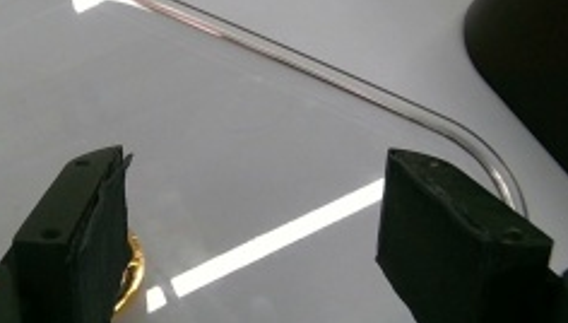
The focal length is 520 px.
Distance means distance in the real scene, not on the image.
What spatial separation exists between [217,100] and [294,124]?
3.3 cm

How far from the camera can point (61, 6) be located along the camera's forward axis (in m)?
0.22

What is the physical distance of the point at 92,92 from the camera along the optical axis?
8.02 inches

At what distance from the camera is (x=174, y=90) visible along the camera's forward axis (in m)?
0.21

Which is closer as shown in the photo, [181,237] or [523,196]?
[181,237]

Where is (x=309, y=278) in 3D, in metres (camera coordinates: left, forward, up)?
(-0.008, 0.184, -0.040)

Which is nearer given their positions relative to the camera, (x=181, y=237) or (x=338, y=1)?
(x=181, y=237)

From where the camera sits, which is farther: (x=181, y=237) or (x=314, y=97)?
(x=314, y=97)

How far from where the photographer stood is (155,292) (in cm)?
17.0

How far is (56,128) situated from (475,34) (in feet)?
0.61

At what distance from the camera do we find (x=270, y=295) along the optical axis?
17.8cm

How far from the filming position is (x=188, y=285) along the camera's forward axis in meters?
0.17

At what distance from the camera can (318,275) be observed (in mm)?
185

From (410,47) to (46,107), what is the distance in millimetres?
162

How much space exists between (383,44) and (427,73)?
0.02 metres

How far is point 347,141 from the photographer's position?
0.22 m

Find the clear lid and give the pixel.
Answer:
(205, 145)

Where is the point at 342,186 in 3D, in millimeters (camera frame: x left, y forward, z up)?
(-22, 205, -10)
